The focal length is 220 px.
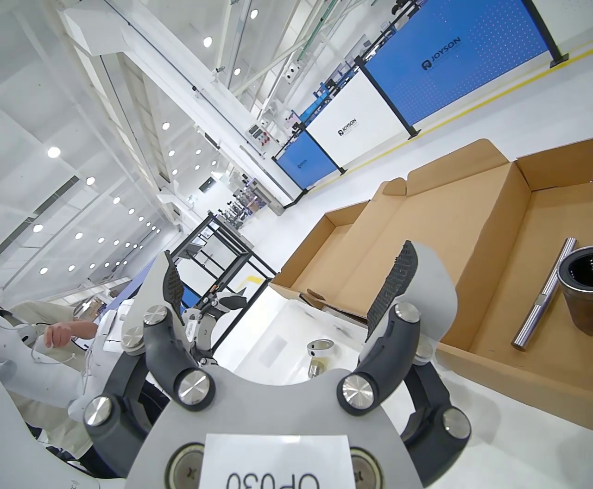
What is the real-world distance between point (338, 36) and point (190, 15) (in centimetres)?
253.9

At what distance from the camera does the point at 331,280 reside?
48.3cm

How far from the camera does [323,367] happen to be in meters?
0.402

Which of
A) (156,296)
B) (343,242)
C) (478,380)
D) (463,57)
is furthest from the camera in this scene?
(463,57)

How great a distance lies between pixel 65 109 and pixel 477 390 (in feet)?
16.300

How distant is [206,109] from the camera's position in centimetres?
355.2

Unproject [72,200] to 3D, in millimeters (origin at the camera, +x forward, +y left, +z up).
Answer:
(4075, 4027, 953)

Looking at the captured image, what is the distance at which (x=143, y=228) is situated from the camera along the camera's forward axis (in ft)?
18.442

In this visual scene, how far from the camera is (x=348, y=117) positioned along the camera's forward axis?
313.1 cm

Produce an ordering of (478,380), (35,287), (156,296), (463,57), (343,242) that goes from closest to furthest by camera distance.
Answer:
1. (156,296)
2. (478,380)
3. (343,242)
4. (463,57)
5. (35,287)

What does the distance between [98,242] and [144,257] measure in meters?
1.051

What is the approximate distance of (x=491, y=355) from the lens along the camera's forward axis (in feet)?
0.799

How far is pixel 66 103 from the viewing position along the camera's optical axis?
2.986 meters

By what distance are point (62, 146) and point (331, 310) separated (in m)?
4.991

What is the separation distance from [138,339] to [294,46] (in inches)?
231.69

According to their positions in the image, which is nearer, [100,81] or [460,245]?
[460,245]

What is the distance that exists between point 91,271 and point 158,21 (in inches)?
208.08

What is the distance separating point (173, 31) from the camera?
10.628 feet

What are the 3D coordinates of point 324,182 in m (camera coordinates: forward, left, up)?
(4.502, -0.750, 1.343)

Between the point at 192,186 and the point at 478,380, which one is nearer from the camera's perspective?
the point at 478,380

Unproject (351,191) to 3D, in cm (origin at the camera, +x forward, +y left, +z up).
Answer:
(303.6, -88.4, 78.8)

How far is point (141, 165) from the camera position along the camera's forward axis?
4.588m

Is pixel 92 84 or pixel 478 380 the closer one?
pixel 478 380
